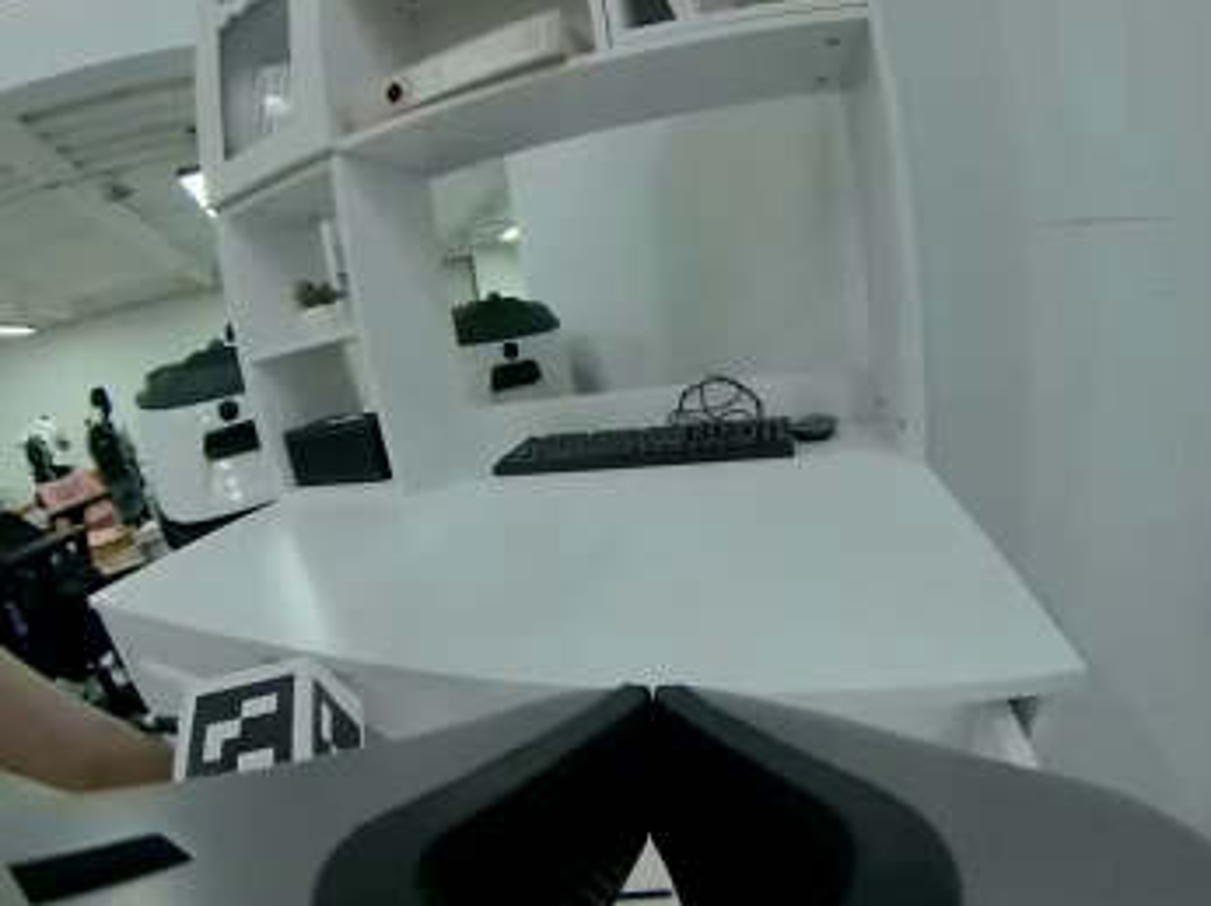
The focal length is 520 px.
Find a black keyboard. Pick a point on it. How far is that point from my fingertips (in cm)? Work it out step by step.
Where the fingertips would meet: at (634, 679), depth ≈ 10.7 cm
Black keyboard: at (729, 442), depth ≈ 68.3 cm
Forward = object depth − fingertip depth = 68.3 − 10.7 = 57.6 cm
Right of the fingertips ≈ 8.9 cm
Down from the fingertips ≈ -4.0 cm
Straight-line distance = √(forward² + right² + down²) = √(57.6² + 8.9² + (-4.0)²) = 58.4 cm
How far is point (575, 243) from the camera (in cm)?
148.7
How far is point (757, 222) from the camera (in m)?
0.97
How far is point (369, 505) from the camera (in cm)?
68.4
